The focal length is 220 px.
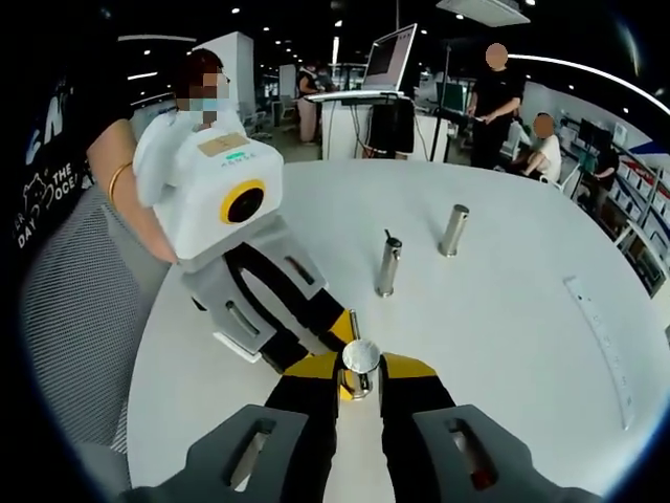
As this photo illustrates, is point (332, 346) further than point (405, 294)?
No

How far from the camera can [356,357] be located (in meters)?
0.107

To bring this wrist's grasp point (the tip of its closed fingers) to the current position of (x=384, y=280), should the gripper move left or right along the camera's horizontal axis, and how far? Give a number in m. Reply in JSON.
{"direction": "right", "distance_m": 0.028}

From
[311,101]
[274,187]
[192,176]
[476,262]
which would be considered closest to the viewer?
[192,176]

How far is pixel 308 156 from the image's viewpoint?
9.216 ft

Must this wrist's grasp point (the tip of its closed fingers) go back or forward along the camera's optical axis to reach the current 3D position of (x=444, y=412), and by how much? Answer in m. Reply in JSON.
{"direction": "back", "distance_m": 0.076}

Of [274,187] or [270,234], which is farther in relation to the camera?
[270,234]

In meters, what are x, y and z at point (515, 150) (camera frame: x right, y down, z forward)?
(2.514, -1.603, 2.355)

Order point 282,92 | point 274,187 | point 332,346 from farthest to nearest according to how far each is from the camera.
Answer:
point 282,92 > point 332,346 > point 274,187

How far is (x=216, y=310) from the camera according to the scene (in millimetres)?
108

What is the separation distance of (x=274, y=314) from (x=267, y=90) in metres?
5.288

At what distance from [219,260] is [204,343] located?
10.4cm

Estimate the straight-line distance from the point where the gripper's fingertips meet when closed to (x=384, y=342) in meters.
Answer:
0.058

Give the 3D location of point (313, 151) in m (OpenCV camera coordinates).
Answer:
(-0.524, -1.546, 2.978)

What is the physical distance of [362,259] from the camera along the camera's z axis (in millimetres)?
250

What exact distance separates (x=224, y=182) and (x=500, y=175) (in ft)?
2.414

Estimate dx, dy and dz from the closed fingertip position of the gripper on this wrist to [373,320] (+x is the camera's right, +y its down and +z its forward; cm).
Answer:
(1.8, -0.5, 6.7)

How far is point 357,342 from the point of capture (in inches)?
4.45

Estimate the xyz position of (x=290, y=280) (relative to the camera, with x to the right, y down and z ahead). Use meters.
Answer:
(-0.038, 0.016, 0.141)

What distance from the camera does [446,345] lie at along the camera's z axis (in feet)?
0.562

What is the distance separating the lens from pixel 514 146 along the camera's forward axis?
2327mm

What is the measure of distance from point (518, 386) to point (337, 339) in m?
0.175

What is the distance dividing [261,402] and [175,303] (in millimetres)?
153

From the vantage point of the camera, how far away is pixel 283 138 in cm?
368.6

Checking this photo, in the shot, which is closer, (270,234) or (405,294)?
(270,234)

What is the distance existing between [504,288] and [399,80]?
571mm

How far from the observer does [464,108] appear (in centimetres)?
127.3
